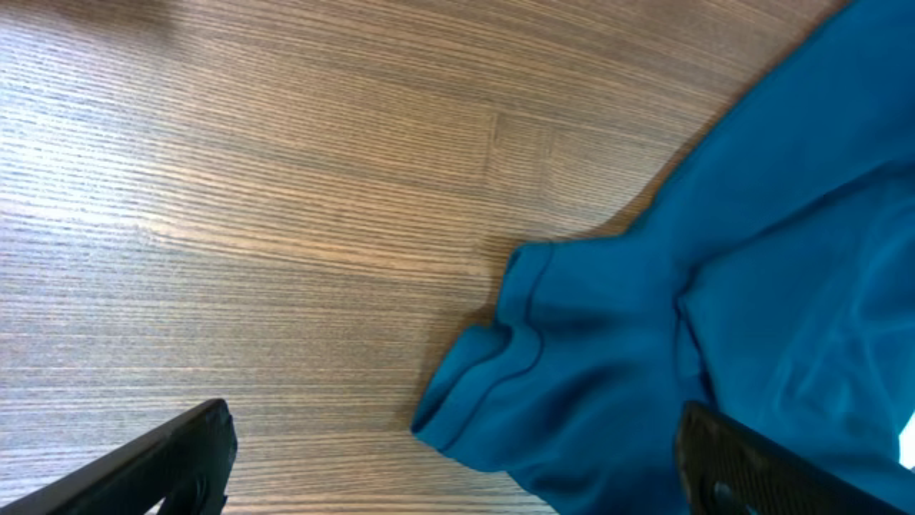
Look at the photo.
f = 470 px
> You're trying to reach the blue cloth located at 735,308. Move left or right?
right
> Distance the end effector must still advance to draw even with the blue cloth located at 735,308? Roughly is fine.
19 cm
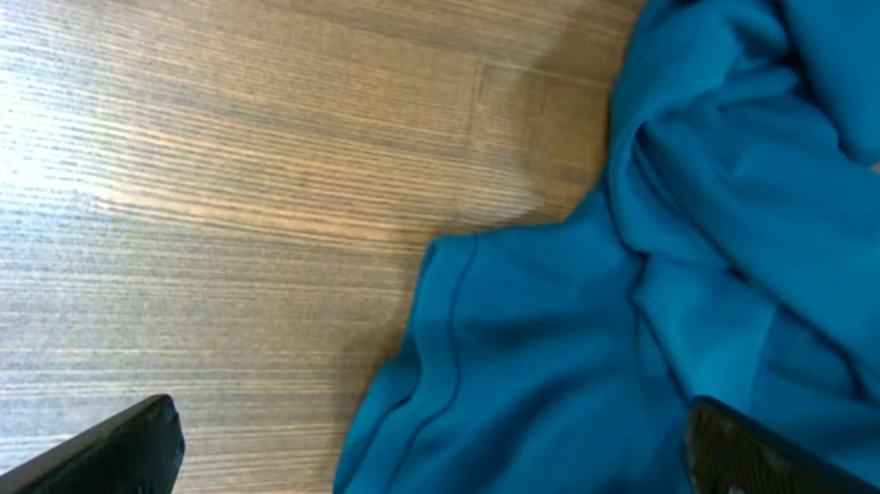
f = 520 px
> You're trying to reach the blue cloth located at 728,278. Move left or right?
right
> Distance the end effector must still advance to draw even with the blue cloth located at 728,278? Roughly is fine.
17 cm
